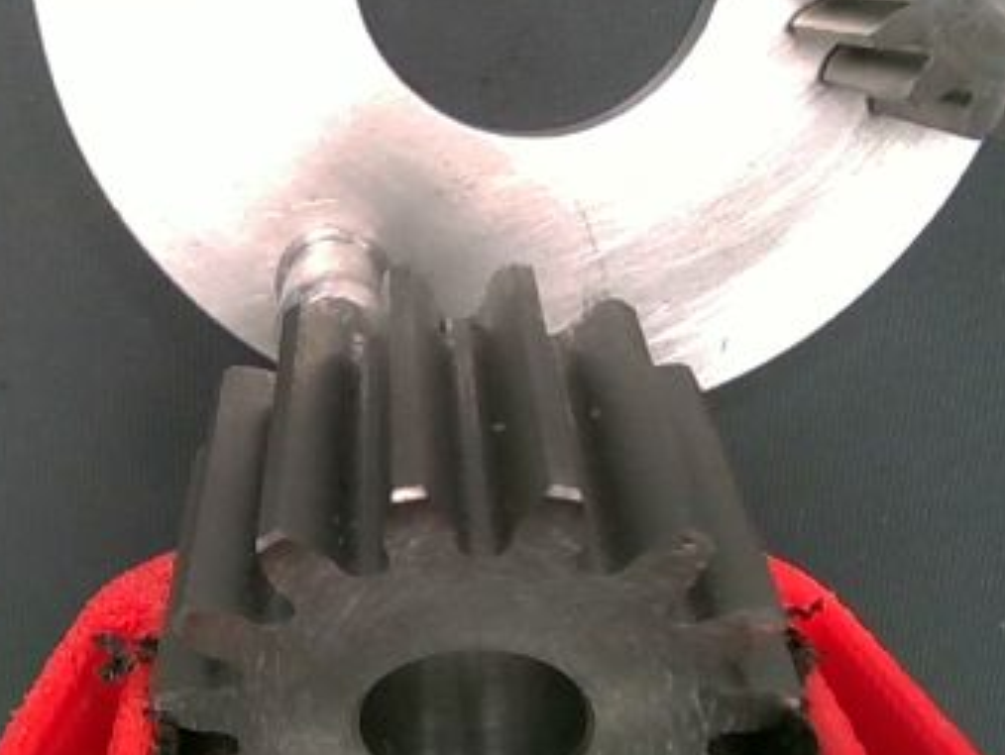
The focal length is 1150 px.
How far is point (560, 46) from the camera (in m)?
0.16
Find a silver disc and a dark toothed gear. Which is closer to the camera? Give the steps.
Silver disc: pixel (738, 197), depth ≈ 16.1 cm
Dark toothed gear: pixel (474, 622), depth ≈ 7.0 cm
Comparison: 7.0 < 16.1
Closer: dark toothed gear
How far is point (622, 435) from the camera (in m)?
0.08
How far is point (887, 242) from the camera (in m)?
0.16
